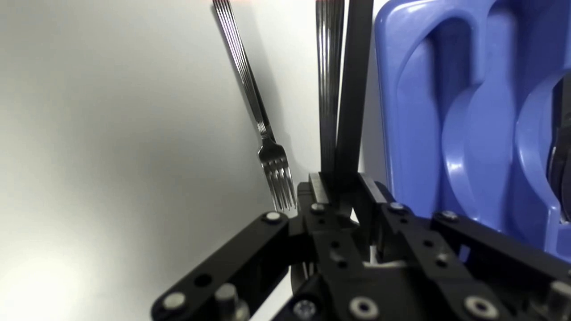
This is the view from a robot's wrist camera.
How far is the tray seen at (417, 133) from me, looking through this camera (meters)? A rough figure will do. Just the number.

0.29

Which object lies further away from the lens, the point at (405, 178) or the point at (470, 83)?

point at (405, 178)

Using depth, how far is the point at (405, 178) from the tray seen at (417, 133) (meters)? A rough figure will do. Just the number.

0.05

From where this photo was taken, how far away is the point at (171, 135) (meters)? A rough figure will do. Just the number.

0.30

Work out how far the point at (394, 209) is from the camera's viewpoint. Measure in meters. A rough figure will do. Just the number.

0.12

dist the point at (171, 135) to the point at (203, 146) (meters)? A rough figure will do. Just the number.

0.03

